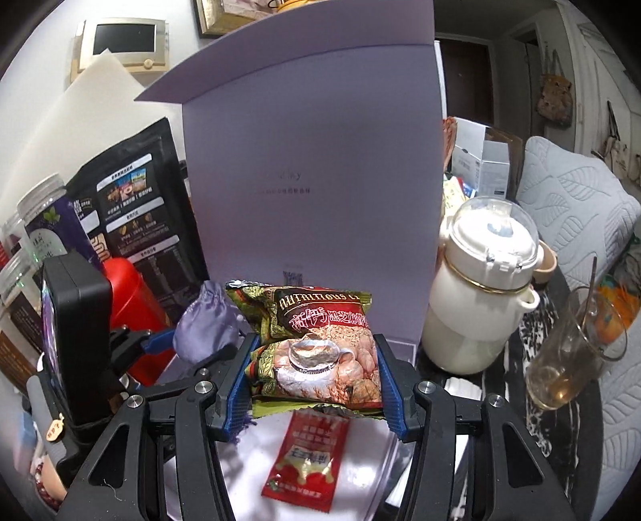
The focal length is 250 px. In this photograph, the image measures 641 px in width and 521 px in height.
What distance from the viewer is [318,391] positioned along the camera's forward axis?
85 mm

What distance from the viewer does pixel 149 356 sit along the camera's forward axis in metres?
0.20

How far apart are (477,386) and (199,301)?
28.0 cm

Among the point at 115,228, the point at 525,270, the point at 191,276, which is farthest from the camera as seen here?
the point at 191,276

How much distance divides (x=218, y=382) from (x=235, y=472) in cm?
16.7

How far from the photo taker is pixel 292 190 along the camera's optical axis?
0.552 feet

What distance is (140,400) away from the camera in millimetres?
61

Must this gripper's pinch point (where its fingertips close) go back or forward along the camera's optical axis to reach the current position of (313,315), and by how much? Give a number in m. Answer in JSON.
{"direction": "back", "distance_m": 0.025}

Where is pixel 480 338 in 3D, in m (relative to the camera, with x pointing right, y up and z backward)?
(0.128, -0.051, -0.157)

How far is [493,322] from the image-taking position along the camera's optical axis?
0.14 meters

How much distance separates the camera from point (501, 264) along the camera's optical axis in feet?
0.40

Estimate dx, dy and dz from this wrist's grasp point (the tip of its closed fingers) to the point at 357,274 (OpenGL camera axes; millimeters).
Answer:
(29, 36, -50)

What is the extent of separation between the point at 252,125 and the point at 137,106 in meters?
0.37

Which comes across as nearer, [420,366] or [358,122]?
[358,122]

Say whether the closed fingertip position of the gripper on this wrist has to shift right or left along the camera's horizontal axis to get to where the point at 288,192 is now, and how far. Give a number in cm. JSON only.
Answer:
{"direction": "left", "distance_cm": 2.1}

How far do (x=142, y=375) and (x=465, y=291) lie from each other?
0.30 metres

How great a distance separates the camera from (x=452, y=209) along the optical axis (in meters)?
0.37

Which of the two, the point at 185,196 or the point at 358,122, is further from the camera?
the point at 185,196

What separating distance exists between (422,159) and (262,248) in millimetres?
141

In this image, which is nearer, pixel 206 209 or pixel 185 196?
pixel 206 209

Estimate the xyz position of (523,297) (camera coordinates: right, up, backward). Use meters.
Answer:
(0.152, -0.017, -0.133)

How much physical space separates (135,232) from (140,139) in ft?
0.35

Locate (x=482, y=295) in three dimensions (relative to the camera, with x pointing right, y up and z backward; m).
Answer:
(0.116, -0.015, -0.144)

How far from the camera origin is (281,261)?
202 mm

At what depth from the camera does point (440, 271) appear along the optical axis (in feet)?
0.57

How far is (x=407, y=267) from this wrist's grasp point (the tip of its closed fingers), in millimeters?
80

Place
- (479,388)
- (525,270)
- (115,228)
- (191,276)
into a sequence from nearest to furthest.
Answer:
(525,270), (479,388), (115,228), (191,276)
